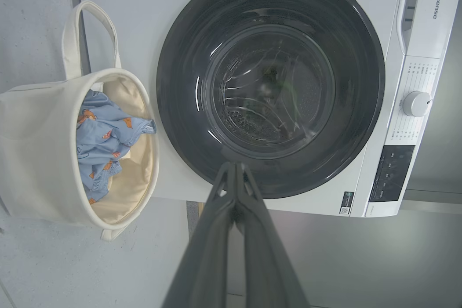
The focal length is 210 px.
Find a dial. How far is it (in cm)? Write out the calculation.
Location: (416, 102)
Opposite edges: (415, 116), (419, 91)
Size in the image = √((419 − 415)² + (116 − 91)²) = 25 px
Actual size ≈ 4.8 cm
Depth = focal length × actual size / size in the image = 210 × 4.8 / 25 = 40.3 cm
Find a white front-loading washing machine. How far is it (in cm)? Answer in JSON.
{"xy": [288, 75], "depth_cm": 49.7}
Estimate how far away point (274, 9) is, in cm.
43.3
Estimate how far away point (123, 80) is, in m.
0.417
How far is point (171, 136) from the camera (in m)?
0.500
